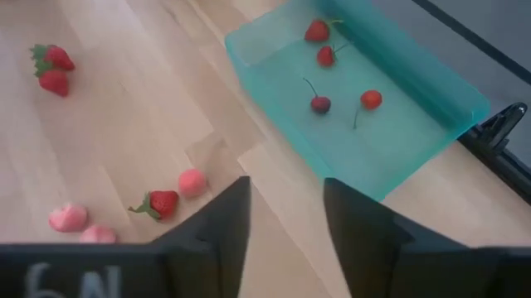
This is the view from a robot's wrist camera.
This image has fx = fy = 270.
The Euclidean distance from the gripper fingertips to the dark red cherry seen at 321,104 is 25.5 centimeters.
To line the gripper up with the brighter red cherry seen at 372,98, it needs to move 12.5 centimeters right.
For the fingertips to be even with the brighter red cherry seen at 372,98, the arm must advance 24.6 centimeters.
